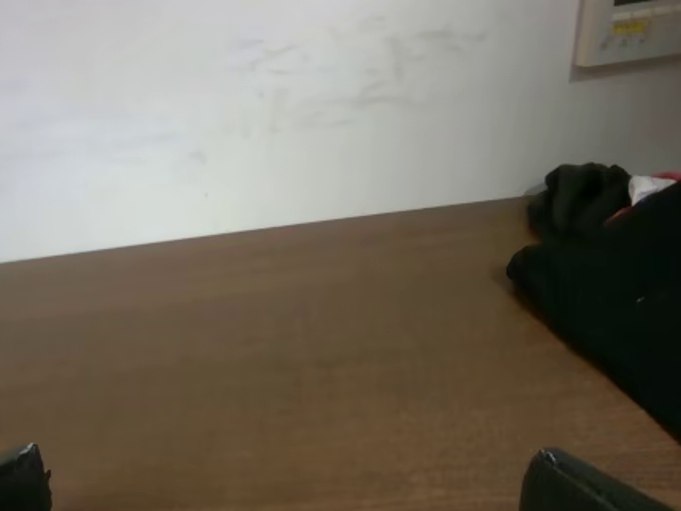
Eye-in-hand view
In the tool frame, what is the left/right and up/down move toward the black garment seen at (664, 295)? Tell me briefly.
You'd move 10.7 inches to the right and 3.5 inches down.
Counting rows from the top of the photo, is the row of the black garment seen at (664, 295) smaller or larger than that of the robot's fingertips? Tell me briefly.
The row number is smaller for the black garment seen at (664, 295).
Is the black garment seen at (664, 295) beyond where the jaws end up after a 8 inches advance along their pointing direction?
Yes.
